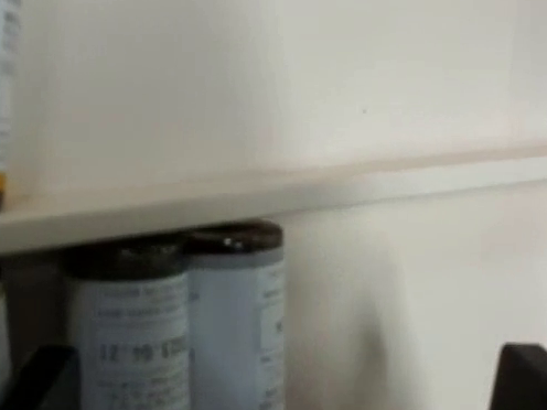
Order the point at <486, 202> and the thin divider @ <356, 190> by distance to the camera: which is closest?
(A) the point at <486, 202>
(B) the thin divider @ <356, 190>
B
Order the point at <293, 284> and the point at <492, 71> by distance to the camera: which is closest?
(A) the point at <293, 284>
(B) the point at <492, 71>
A
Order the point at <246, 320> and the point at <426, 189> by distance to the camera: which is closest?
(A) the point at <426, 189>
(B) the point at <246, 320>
B
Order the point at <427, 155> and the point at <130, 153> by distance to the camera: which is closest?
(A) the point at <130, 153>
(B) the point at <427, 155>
A
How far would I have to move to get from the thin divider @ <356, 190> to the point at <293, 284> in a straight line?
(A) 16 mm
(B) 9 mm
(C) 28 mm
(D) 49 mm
C
